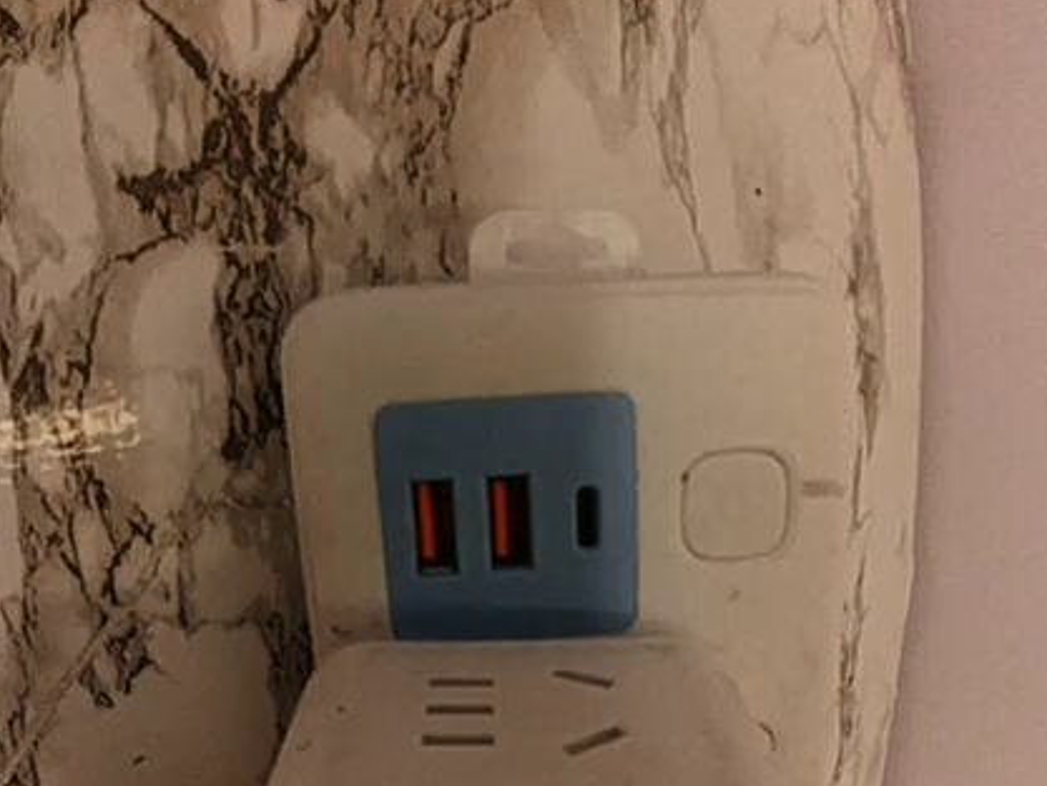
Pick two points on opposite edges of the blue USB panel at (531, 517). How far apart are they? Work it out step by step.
Real span ≈ 3.1 cm
Edges: (383, 525), (637, 512)
Span in pixels = √((637 - 383)² + (525 - 512)²) = 254 px
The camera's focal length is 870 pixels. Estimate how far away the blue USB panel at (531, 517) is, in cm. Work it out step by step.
Distance from the camera = focal length · real span / span in pixels = 870 · 3.1 / 254 = 10.6 cm
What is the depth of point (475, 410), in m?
0.104
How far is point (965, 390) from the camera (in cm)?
34.9
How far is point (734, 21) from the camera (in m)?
0.213
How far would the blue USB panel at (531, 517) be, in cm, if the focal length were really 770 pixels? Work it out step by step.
Distance from the camera = focal length · real span / span in pixels = 770 · 3.1 / 254 = 9.4 cm
